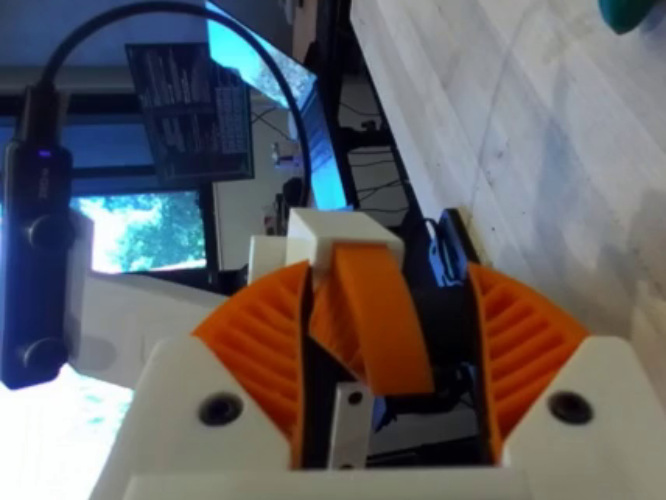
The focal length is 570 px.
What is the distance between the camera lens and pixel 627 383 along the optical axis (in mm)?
113

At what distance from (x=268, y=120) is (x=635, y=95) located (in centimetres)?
201.1

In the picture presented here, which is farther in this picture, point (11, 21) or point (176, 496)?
point (11, 21)

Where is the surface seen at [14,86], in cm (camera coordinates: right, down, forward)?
(-158.0, -81.6, 298.5)

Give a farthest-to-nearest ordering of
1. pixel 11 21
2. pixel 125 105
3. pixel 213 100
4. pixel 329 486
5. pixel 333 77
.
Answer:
pixel 125 105 → pixel 11 21 → pixel 213 100 → pixel 333 77 → pixel 329 486

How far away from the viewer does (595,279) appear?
30.8 centimetres

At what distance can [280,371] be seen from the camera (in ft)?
0.418

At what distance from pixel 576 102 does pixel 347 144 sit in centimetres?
81.1

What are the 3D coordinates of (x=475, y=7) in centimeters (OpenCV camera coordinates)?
(11.2, -19.2, 44.2)

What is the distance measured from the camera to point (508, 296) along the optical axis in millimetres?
149

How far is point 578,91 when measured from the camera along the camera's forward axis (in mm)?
315

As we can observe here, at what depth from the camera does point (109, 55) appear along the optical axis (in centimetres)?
297.0

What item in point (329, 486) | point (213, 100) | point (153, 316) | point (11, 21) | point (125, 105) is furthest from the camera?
point (125, 105)

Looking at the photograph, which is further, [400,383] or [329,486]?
[400,383]

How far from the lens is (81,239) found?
0.283 metres

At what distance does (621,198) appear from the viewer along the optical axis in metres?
0.283

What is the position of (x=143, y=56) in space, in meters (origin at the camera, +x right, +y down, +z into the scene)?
(-0.554, -0.570, 1.737)

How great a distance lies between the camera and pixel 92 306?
287 millimetres

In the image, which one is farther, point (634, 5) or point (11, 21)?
point (11, 21)

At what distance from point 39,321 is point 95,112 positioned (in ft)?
10.286

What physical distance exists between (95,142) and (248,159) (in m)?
1.331

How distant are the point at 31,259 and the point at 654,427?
260 mm

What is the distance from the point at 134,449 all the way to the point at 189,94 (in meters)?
1.863
